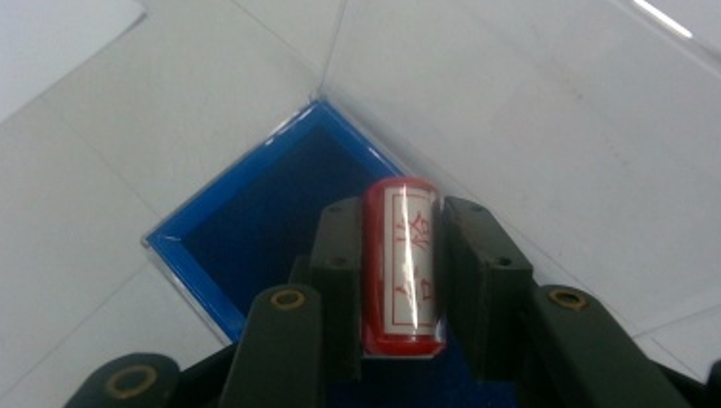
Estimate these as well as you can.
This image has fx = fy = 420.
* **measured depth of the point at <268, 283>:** 14 cm.
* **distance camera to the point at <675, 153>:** 18 cm.
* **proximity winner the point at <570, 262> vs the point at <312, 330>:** The point at <312, 330>.
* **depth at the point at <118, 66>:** 19 cm.
